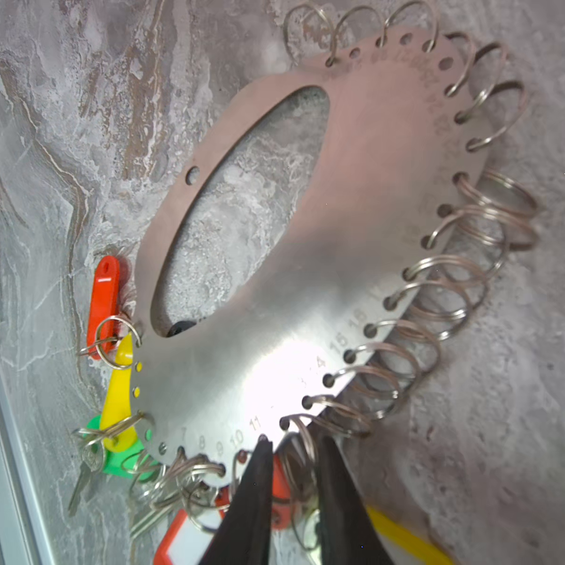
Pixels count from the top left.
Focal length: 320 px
1. After mirroring the image top-to-bottom, is the yellow tag at (120,386) on the left or right side?
left
2. For the quickest grab of the green tag at (112,459), should the gripper parked at the left or right edge of the picture be used?
left
